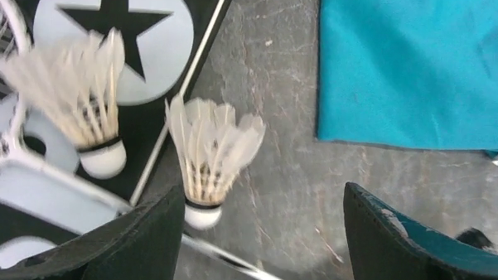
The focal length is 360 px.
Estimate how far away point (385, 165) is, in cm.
27.0
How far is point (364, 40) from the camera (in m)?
0.25
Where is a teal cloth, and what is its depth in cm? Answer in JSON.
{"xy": [460, 26], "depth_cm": 25.3}
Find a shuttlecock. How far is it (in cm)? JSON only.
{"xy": [63, 75], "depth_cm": 18.7}
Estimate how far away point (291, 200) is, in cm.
26.3
